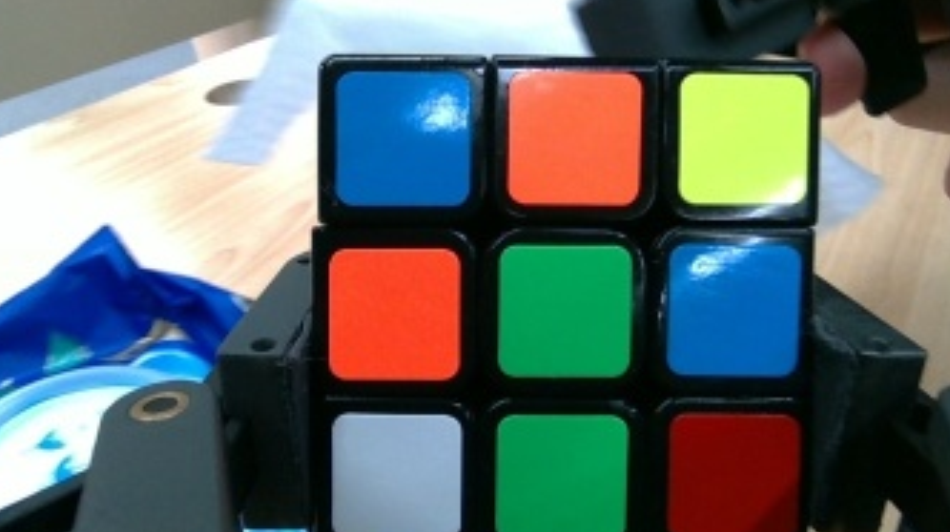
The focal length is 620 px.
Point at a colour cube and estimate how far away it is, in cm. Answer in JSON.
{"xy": [562, 238], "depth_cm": 7.4}
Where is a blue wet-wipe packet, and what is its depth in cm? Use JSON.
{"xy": [115, 327], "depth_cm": 23.6}
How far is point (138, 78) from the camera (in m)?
1.554
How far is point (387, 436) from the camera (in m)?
0.075
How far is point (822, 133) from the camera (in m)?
0.364
